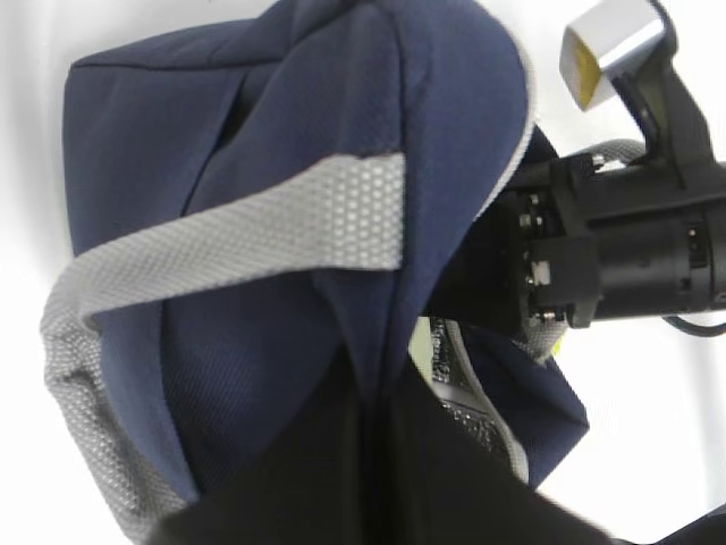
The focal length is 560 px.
<question>From the camera's point of view, is the spot at pixel (x=522, y=486) or the spot at pixel (x=318, y=387) farther away?</question>
<answer>the spot at pixel (x=318, y=387)</answer>
<question>Need depth of the grey webbing handle at (x=244, y=233) from the camera.</question>
<answer>4.2 inches</answer>
<question>camera to the spot at pixel (x=144, y=287) distance pls</question>
<answer>4.6 inches</answer>
<question>Let me know the depth of the spot at pixel (x=651, y=354).</question>
<answer>17.7 inches</answer>
